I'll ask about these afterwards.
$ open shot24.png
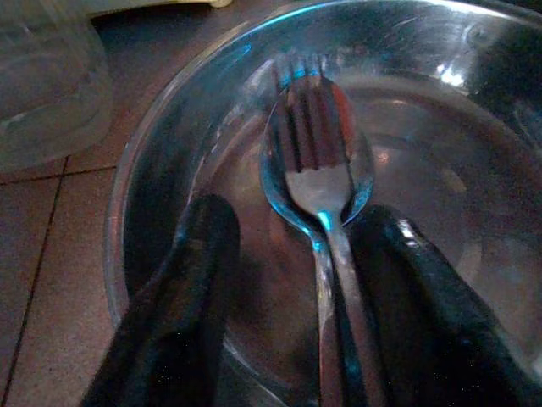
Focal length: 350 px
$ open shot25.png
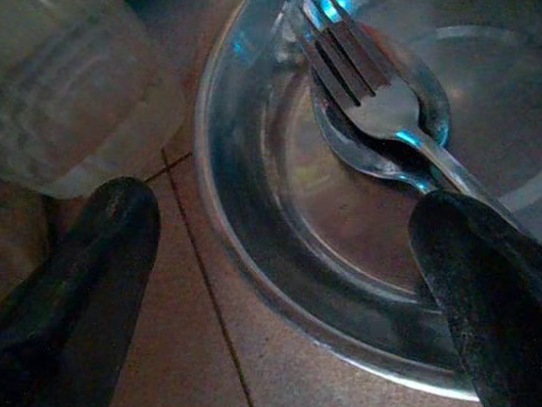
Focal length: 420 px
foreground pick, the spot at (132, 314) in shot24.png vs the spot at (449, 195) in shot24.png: The spot at (132, 314) in shot24.png.
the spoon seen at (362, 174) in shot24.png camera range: 11.9 centimetres.
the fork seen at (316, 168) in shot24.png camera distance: 11.7 centimetres.
